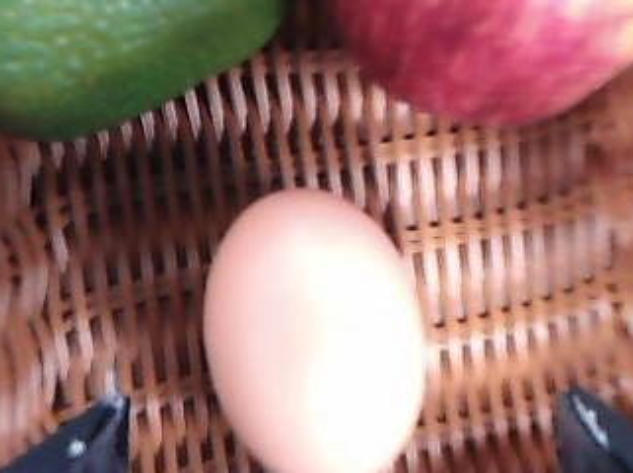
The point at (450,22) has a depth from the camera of 14.6 cm.
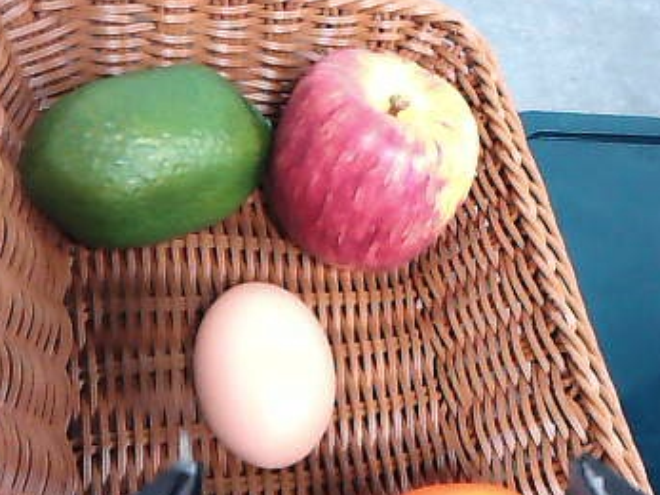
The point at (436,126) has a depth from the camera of 28.8 cm.
